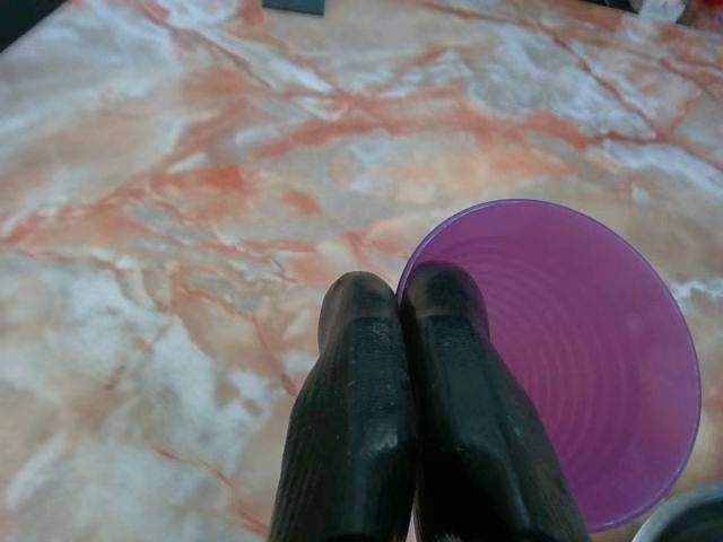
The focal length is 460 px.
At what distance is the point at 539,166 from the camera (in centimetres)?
37.3

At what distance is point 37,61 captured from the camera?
356 millimetres

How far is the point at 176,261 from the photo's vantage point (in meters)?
0.258

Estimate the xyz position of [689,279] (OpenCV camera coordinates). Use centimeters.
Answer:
(22.7, 0.3, 31.7)

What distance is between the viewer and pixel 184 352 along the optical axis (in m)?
0.225

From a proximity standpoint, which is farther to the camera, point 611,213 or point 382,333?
point 611,213

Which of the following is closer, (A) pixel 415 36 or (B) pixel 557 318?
(B) pixel 557 318

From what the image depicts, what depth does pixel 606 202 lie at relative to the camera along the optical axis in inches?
14.07

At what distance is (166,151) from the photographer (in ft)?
1.030

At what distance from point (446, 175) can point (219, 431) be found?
0.239 meters

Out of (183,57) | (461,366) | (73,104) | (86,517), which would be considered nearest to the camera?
(461,366)

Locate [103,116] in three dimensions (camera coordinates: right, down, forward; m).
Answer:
(-0.185, -0.113, 0.326)

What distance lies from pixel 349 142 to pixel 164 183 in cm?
13.8

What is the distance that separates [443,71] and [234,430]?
388 millimetres

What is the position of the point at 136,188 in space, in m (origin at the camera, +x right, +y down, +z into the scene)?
(-0.143, -0.054, 0.289)

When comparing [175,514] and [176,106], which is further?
[176,106]

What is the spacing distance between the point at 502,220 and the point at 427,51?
0.413 metres

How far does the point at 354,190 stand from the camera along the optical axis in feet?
1.049

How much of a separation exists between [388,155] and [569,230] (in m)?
0.247

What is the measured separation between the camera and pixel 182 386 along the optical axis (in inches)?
8.45

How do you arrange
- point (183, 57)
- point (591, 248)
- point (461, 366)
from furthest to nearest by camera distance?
point (183, 57) → point (591, 248) → point (461, 366)

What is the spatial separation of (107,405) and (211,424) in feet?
0.153

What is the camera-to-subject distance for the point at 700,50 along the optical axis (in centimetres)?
60.6
